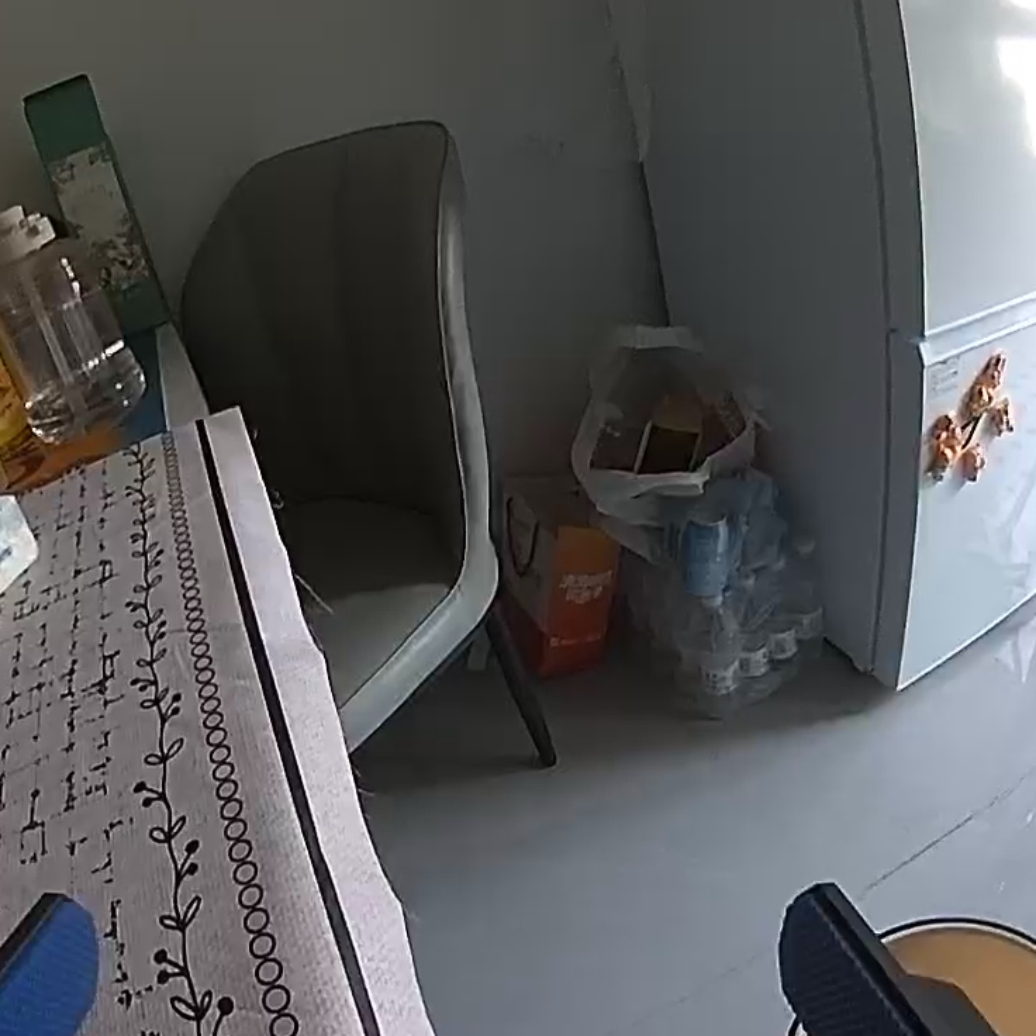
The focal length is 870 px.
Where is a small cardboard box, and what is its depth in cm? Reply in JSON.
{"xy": [556, 567], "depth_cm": 129.2}
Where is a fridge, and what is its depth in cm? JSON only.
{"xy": [853, 47], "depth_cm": 67.4}
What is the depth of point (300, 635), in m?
0.454
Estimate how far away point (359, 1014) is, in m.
0.271
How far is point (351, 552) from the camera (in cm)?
102.7
